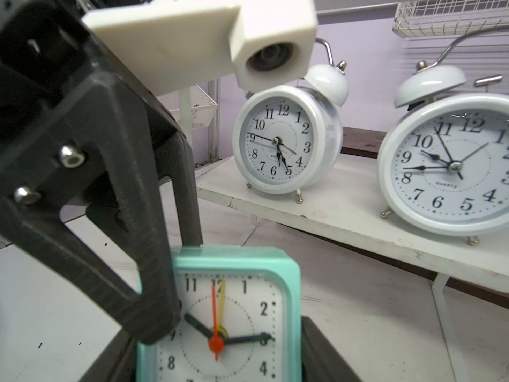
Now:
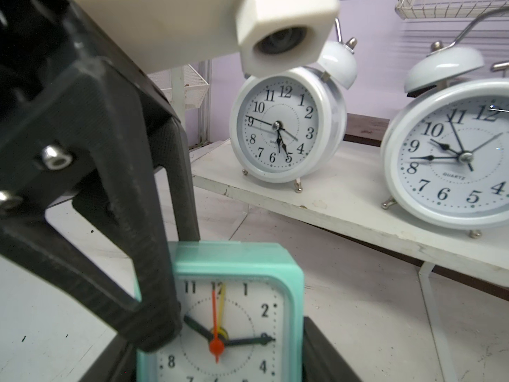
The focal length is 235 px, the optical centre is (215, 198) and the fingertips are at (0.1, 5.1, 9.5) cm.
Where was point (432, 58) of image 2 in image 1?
[417, 76]
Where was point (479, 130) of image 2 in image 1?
[466, 141]
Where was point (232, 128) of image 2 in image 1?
[235, 144]
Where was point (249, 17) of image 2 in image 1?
[239, 37]
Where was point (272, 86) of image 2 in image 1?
[271, 105]
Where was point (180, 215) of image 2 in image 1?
[184, 221]
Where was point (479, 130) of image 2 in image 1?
[466, 140]
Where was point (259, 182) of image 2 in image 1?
[261, 194]
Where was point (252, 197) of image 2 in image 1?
[255, 208]
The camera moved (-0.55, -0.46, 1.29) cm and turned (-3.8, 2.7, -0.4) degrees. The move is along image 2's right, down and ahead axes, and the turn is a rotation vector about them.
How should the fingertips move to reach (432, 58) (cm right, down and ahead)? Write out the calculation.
Same point in image 1: (417, 76)
Lens distortion: small
Corrected for the turn = (417, 76) rotated by (3.8, -2.7, 0.4) degrees = (406, 62)
Shift in x = 406 - 432 = -26 px
Pixels from centre = 406 - 215 = 191 px
Depth = (focal length * move right - pixels from centre * move ahead) / shift = (235 * (-0.55) - 191 * 1.29) / (-26) = (-129.25 - 246.39) / (-26) = -375.64 / (-26) = 14.4 cm
Right of the camera: about 13.3 cm
Down from the camera: about -8.0 cm
From the fingertips = (right, down, depth) - fingertips = (13.3, -8.0, 14.4) - (0.1, 5.1, 9.5) = (13.2, -13.1, 4.9) cm
Is that point where the fingertips would close? no
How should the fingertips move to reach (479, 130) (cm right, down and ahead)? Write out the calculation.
Same point in image 1: (466, 141)
Lens distortion: small
Corrected for the turn = (466, 141) rotated by (3.8, -2.7, 0.4) degrees = (448, 129)
Shift in x = 448 - 479 = -31 px
Pixels from centre = 448 - 215 = 233 px
Depth = (focal length * move right - pixels from centre * move ahead) / shift = (235 * (-0.55) - 233 * 1.29) / (-31) = (-129.25 - 300.57) / (-31) = -429.82 / (-31) = 13.9 cm
Right of the camera: about 15.7 cm
Down from the camera: about -3.7 cm
From the fingertips = (right, down, depth) - fingertips = (15.7, -3.7, 13.9) - (0.1, 5.1, 9.5) = (15.6, -8.8, 4.4) cm
Is that point where the fingertips would close? no
